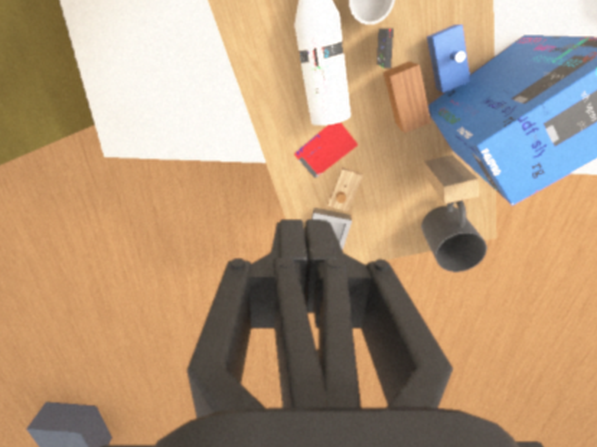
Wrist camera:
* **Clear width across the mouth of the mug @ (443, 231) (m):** 0.069
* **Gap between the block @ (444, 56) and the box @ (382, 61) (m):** 0.053
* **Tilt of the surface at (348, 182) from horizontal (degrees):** 1
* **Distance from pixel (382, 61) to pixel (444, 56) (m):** 0.082
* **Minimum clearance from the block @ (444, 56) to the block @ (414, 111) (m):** 0.027
